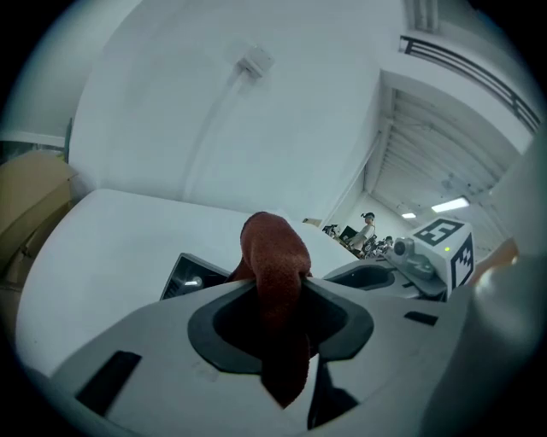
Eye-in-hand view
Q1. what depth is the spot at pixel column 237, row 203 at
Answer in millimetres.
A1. 555

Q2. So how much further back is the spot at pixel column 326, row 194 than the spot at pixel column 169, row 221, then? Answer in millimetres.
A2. 1014

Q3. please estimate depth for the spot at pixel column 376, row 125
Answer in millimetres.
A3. 1278

